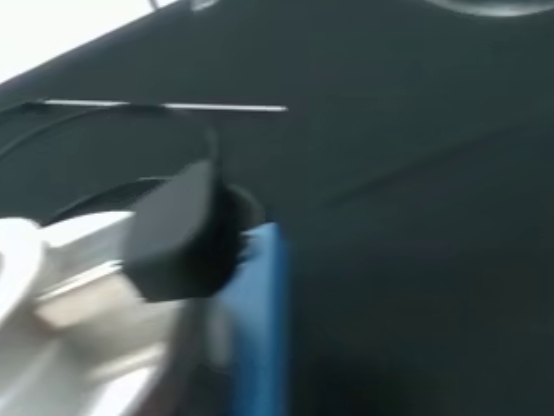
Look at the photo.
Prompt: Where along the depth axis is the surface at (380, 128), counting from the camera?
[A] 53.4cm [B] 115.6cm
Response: A

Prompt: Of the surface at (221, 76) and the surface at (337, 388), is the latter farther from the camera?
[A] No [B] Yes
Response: A

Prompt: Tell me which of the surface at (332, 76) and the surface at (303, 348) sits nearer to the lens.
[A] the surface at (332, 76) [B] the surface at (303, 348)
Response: B

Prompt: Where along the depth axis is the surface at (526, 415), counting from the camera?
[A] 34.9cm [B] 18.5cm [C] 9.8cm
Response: A

